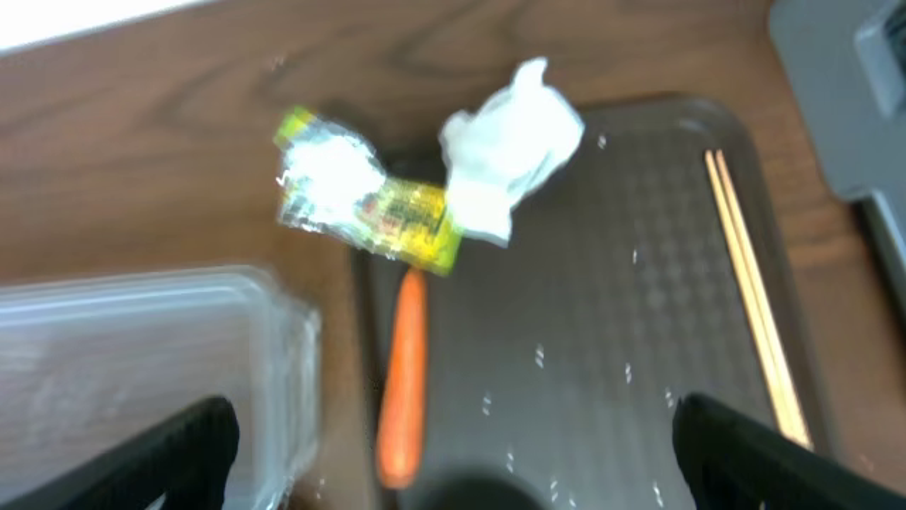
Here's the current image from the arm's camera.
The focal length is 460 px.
required TCP move to reach the carrot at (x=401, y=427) ... 34 mm left; 152 mm down; 141 mm forward.
the white tissue sideways distance from gripper ... 36 mm right.
forward fingertip travel left to the white tissue ... 257 mm.
